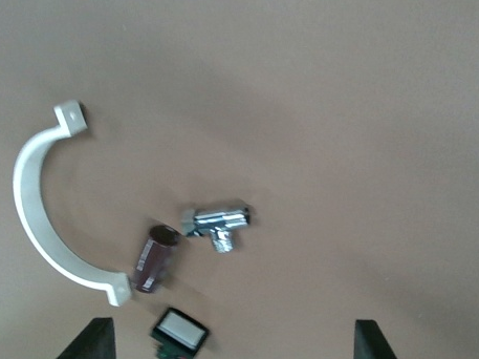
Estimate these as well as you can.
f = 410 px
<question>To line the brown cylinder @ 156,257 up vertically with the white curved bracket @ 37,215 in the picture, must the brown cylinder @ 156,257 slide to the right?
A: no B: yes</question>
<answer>A</answer>
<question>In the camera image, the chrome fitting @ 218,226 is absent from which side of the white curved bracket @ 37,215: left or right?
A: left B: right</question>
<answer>A</answer>
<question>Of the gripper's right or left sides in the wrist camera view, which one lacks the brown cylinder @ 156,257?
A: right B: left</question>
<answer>A</answer>
